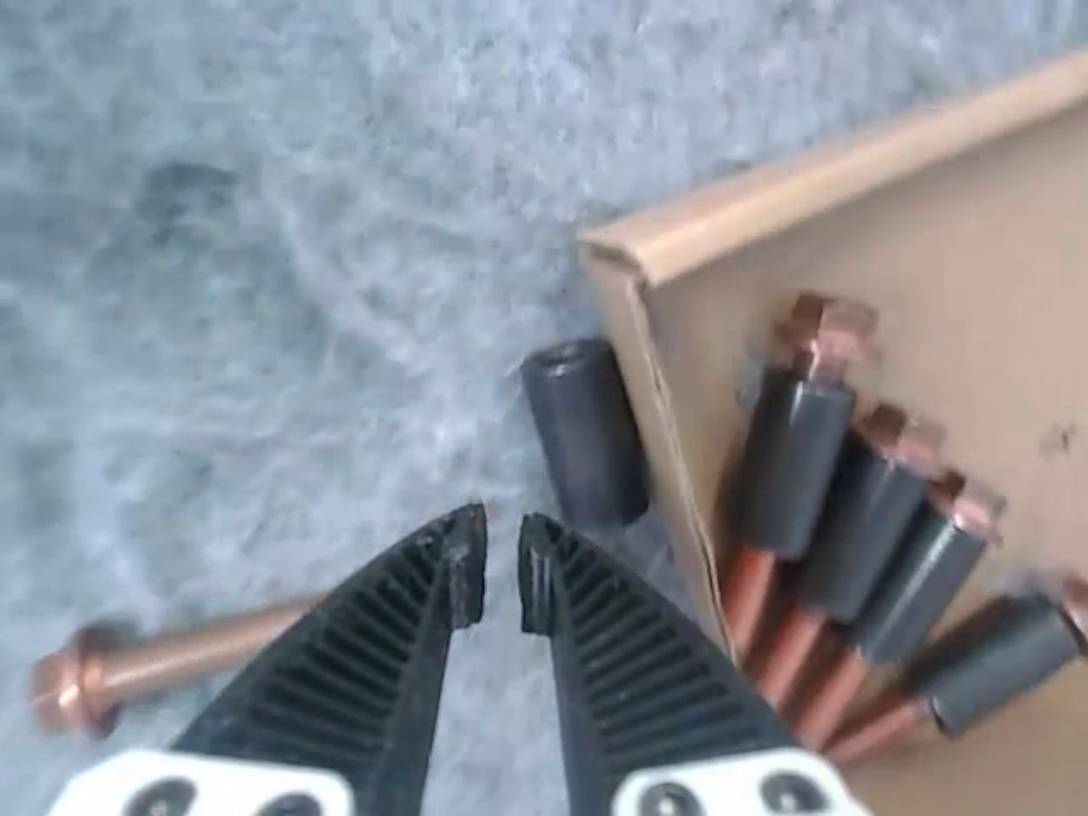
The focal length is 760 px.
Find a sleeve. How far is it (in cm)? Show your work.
Position in the image: (587, 434)
Edges: (561, 343), (615, 527)
Apparent size = √((615 - 561)² + (527 - 343)²) = 192 px
Physical size ≈ 3.5 cm
Depth = focal length · physical size / apparent size = 760 · 3.5 / 192 = 13.9 cm
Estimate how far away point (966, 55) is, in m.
0.148
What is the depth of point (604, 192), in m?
0.139
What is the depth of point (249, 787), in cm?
6.7
